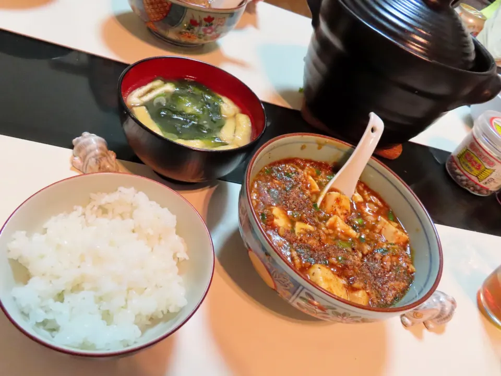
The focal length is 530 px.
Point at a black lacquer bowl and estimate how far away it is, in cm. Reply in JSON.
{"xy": [175, 151], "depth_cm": 35.2}
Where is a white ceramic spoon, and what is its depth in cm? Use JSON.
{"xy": [356, 160], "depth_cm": 40.3}
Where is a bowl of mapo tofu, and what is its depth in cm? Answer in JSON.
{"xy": [335, 233], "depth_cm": 38.5}
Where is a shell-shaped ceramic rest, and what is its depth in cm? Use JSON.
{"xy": [431, 312], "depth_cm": 37.9}
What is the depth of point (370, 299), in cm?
35.0
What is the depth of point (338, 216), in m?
0.396
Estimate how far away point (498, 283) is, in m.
0.415
